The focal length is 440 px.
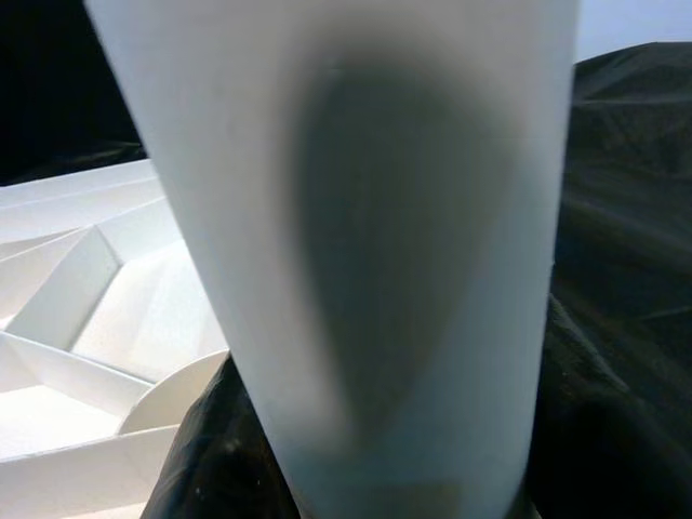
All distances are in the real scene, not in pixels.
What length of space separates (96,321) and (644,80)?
550 millimetres

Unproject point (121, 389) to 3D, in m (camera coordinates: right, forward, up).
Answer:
(-0.115, 0.223, -0.069)

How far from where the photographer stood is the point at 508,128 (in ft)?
0.161

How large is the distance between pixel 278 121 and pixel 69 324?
29.7 centimetres

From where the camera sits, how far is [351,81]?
44 millimetres

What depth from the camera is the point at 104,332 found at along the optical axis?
0.919ft

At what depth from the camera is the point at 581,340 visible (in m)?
0.064

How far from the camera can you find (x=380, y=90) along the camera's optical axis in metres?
0.044

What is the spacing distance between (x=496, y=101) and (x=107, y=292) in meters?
0.332

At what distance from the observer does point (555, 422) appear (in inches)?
2.27

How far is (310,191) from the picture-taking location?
0.048m

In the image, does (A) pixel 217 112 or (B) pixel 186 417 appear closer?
(A) pixel 217 112

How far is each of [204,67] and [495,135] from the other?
3.2cm

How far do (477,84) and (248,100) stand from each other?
2.4 centimetres

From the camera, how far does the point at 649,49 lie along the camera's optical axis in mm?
447

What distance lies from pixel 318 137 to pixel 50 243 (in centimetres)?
33.0

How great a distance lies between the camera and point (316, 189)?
1.89 inches

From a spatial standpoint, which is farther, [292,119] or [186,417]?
[186,417]

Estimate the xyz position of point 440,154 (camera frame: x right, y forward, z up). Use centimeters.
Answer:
(1.0, 4.7, 1.1)

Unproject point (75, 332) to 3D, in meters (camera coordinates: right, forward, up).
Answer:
(-0.174, 0.280, -0.050)
